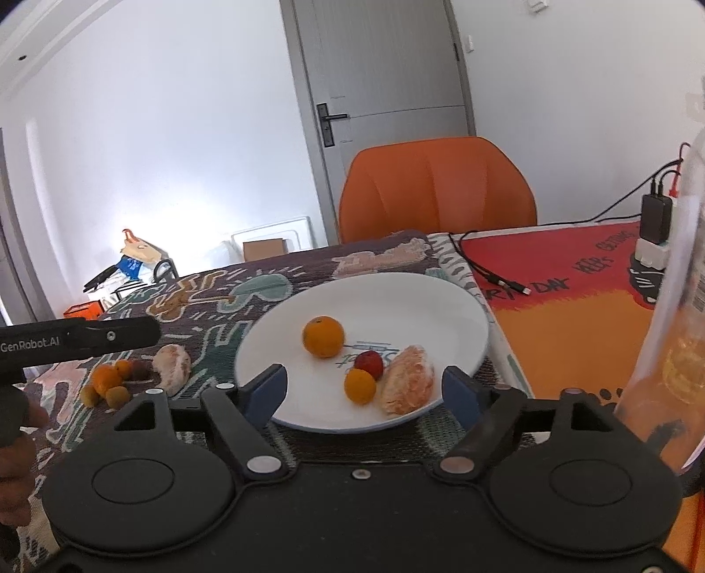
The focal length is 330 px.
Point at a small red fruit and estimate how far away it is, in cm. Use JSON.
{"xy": [369, 362], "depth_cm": 24.9}
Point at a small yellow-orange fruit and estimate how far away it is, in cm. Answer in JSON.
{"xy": [360, 386], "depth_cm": 23.3}
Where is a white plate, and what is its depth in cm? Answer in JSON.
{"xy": [458, 309], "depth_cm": 27.4}
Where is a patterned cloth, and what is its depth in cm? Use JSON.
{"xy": [212, 344], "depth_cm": 34.5}
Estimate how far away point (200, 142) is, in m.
1.541
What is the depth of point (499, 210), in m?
0.726
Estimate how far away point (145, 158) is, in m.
1.552
